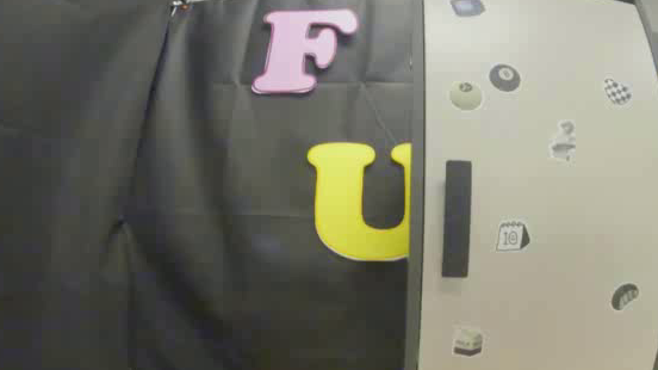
[request] How far does the dark vertical handle at (457,219) lie from the point of view of this shot?
[reply] 403 millimetres
[request] depth from camera for pixel (650,198)
[reply] 352 millimetres
[request] Is it pixel (641,312) or pixel (185,4) that's closer to the camera?
[reply] pixel (641,312)
[request] Tell which is farther away: pixel (208,140) or pixel (242,314).
[reply] pixel (208,140)
